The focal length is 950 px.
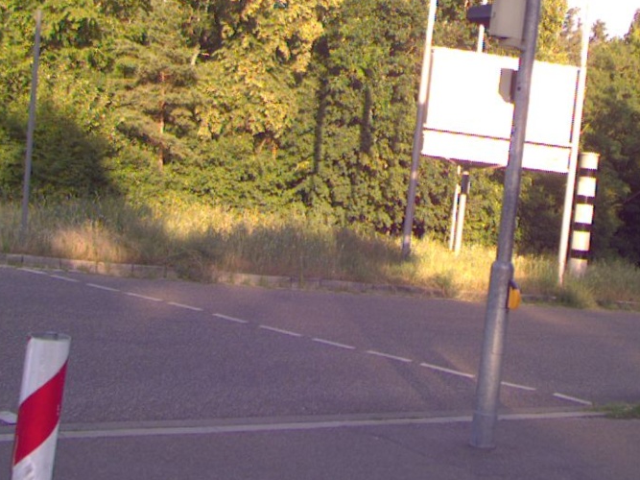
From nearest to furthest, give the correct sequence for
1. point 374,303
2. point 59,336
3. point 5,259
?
point 59,336 → point 5,259 → point 374,303

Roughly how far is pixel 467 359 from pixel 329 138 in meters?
30.7

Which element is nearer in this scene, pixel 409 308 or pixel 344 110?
pixel 409 308

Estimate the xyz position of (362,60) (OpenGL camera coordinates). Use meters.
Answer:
(1.77, 7.10, -38.80)

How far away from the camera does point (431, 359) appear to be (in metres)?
10.0

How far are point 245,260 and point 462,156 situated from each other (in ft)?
18.1

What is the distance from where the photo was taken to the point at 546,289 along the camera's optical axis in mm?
18238

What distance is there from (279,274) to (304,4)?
27.6 m

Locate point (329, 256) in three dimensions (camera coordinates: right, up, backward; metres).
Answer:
(0.19, -0.28, -16.24)

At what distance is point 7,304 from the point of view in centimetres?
1007

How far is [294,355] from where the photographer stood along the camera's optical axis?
360 inches

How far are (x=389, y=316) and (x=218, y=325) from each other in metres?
3.38

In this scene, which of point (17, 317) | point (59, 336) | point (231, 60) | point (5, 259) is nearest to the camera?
point (59, 336)

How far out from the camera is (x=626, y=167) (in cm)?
6542

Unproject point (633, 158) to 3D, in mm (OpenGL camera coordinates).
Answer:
(21897, 5422, -64537)

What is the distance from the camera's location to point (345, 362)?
9180mm

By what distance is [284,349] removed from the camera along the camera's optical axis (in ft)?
31.2

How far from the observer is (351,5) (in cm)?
4096

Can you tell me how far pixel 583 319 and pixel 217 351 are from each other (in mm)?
9179

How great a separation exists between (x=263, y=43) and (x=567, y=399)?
34330 mm

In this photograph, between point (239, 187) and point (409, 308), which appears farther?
point (239, 187)

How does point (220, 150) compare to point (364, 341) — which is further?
point (220, 150)

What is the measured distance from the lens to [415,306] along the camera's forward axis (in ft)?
48.1
